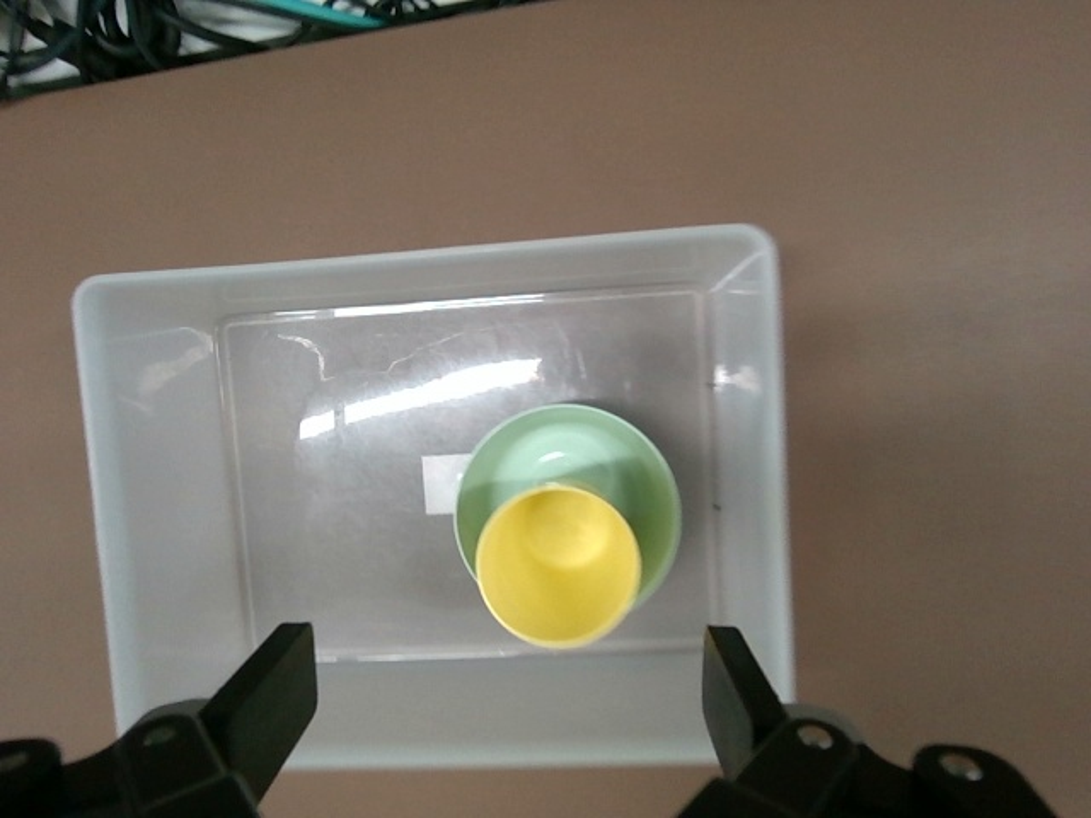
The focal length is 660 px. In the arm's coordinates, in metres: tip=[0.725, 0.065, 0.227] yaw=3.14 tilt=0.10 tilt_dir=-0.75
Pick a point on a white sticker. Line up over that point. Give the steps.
White sticker: at (440, 469)
Where the gripper would land: (556, 528)
Offset right in the picture ~ -0.072 m
Offset up in the picture ~ 0.026 m
Picture right, in the arm's axes = (cos(yaw), sin(yaw)) = (cos(3.14), sin(3.14)) = (-1.000, 0.002)
Picture up, in the arm's axes = (-sin(yaw), cos(yaw)) = (-0.002, -1.000)
Move = offset right * picture right + offset up * picture up = -0.072 * (-1.000, 0.002) + 0.026 * (-0.002, -1.000) = (0.072, -0.026) m
New position = tip + move = (0.725, 0.065) + (0.072, -0.026) = (0.797, 0.039) m
Distance to move = sqrt(0.072**2 + (-0.026)**2) = 0.077 m
Lined up before moving (within 0.02 m)? 0.077 >= 0.02, so no
